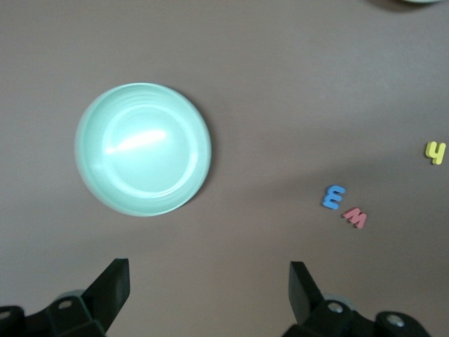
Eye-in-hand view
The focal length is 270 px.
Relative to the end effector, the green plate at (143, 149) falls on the left.
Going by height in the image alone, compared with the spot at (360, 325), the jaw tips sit higher.
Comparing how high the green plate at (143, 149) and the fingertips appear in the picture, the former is higher.
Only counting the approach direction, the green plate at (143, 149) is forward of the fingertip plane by 268 millimeters.
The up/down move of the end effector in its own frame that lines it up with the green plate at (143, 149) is 74 millimeters up.
